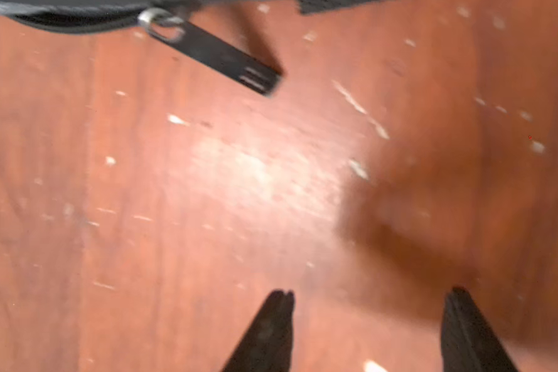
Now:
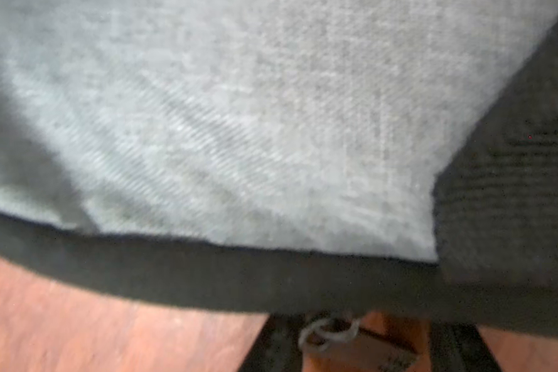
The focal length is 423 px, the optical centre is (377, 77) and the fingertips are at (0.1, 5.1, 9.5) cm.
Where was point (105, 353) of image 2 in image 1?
[80, 126]
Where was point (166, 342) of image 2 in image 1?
[116, 111]
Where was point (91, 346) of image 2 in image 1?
[71, 123]
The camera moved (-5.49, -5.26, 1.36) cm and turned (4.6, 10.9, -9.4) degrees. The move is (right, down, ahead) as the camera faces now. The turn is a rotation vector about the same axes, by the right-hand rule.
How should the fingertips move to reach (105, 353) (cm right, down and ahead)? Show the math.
Match in image 1: (80, 126)
Lens distortion: small
Without the rotation = (80, 126) rotated by (-4.6, -10.9, 9.4) degrees = (-72, 106)
Shift in y = 106 - 353 = -247 px
Pixels from centre = 106 - 77 = 29 px
Depth = (focal length * move down - pixels from centre * move ahead) / shift = (423 * (-5.26) - 29 * 1.36) / (-247) = (-2224.98 - 39.44) / (-247) = -2264.42 / (-247) = 9.2 cm
Right of the camera ~ -5.9 cm
Down from the camera ~ 5.6 cm
From the fingertips = (right, down, depth) - fingertips = (-5.9, 5.6, 9.2) - (0.1, 5.1, 9.5) = (-6.0, 0.5, -0.3) cm
Would the fingertips close on that exact spot? no
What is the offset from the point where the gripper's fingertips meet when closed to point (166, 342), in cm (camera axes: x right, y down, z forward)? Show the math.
Match in image 1: (116, 111)
Lens distortion: small
Without the rotation = (116, 111) rotated by (-4.6, -10.9, 9.4) degrees = (-19, 96)
Shift in y = 96 - 342 = -246 px
Pixels from centre = 96 - 77 = 19 px
Depth = (focal length * move down - pixels from centre * move ahead) / shift = (423 * (-5.26) - 19 * 1.36) / (-246) = (-2224.98 - 25.84) / (-246) = -2250.82 / (-246) = 9.1 cm
Right of the camera ~ -4.6 cm
Down from the camera ~ 5.4 cm
From the fingertips = (right, down, depth) - fingertips = (-4.6, 5.4, 9.1) - (0.1, 5.1, 9.5) = (-4.7, 0.3, -0.4) cm
Would the fingertips close on that exact spot? maybe
